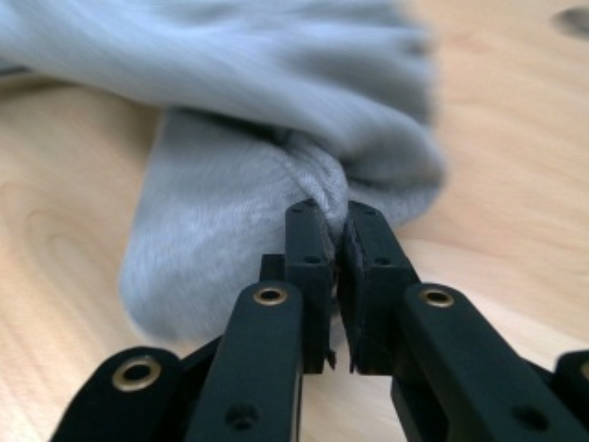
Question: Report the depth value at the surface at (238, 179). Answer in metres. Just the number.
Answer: 0.143

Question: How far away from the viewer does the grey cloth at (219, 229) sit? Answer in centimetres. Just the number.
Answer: 13.1

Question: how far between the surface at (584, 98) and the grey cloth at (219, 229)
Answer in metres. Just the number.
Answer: 0.252

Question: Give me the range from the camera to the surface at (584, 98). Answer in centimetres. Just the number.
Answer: 24.9

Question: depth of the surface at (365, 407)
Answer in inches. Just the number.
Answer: 5.7

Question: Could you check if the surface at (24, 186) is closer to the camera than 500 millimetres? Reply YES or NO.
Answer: YES

